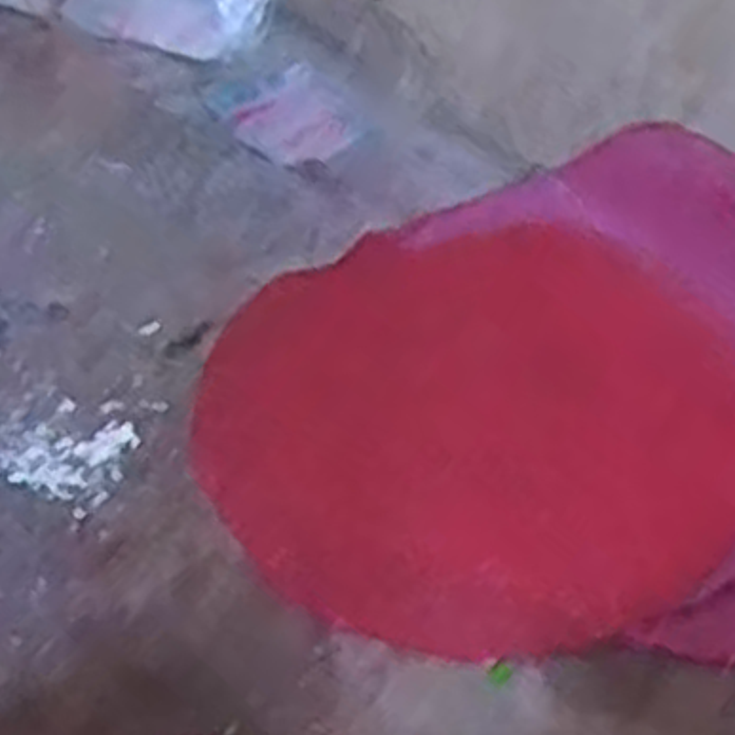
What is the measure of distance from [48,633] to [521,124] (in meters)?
0.485

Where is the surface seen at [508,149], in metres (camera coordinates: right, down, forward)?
(0.104, -0.161, 1.008)

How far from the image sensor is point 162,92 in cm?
111.4

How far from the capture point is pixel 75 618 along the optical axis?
2.584 feet

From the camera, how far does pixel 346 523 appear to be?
81.7 centimetres

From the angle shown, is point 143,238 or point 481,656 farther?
point 143,238

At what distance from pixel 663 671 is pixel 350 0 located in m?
0.580

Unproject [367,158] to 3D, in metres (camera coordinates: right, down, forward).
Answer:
(0.000, -0.161, 1.056)

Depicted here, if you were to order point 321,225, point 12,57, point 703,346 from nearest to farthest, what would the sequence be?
1. point 703,346
2. point 321,225
3. point 12,57

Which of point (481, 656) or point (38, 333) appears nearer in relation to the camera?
point (481, 656)

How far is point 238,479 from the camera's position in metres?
0.831

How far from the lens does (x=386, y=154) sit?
1.054 m

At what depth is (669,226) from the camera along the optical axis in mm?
898

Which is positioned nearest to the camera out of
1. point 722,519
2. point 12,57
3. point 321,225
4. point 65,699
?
point 65,699

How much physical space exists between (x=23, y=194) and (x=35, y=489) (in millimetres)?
287

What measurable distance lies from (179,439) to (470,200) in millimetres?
296

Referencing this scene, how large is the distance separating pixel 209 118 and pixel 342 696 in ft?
1.711

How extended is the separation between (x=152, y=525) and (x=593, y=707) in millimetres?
276

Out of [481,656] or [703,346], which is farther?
[703,346]

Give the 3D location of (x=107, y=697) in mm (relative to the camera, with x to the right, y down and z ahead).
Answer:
(-136, 173, 736)

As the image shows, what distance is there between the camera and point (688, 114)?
0.886 meters

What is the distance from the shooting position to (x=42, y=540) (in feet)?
2.677

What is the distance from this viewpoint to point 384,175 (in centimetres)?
103.9
